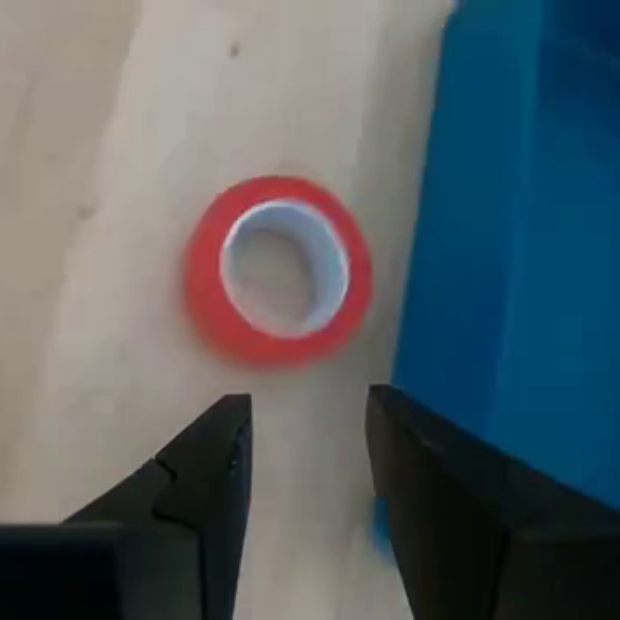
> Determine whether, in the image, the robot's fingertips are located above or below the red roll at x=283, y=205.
Below
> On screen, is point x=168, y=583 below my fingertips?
Yes
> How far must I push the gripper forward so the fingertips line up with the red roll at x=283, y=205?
~3.4 inches
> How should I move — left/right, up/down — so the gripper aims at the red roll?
Left by 0.0 inches and up by 0.9 inches
